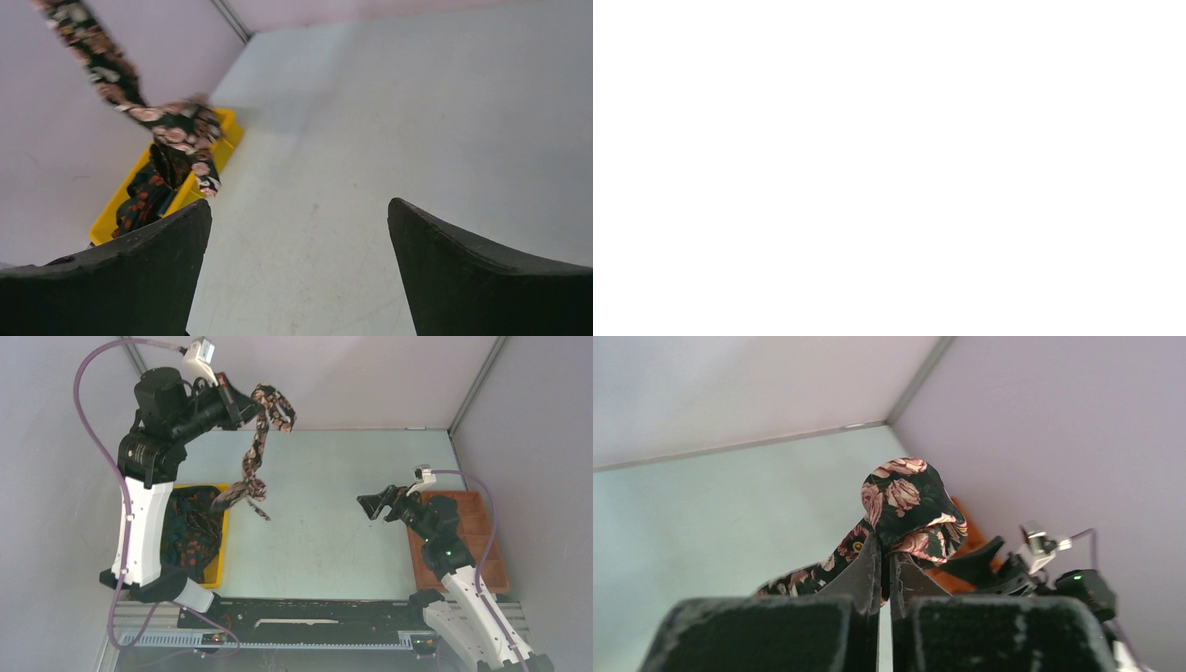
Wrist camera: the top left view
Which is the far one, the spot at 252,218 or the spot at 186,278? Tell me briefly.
The spot at 252,218 lies farther out.
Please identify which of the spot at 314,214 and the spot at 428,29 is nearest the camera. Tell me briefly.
The spot at 314,214 is closer.
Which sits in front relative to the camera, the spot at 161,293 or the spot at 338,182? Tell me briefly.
The spot at 161,293 is closer to the camera.
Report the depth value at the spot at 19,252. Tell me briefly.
Its depth is about 0.664 metres.
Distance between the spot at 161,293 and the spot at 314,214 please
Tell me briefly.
Just about 0.381 metres.
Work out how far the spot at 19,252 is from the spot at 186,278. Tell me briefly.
My estimate is 0.809 metres.
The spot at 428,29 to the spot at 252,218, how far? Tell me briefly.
Estimated: 0.475 metres.
